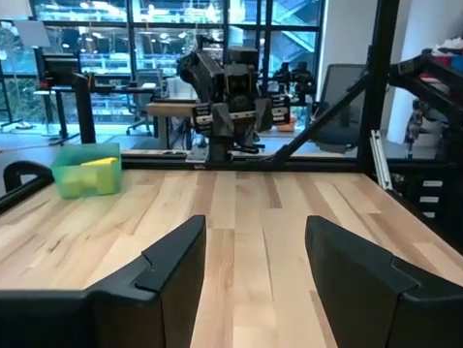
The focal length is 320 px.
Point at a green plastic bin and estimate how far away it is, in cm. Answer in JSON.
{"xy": [94, 179], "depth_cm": 56.0}
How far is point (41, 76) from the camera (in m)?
3.192
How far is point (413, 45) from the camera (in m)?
2.922
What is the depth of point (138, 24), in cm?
317.1
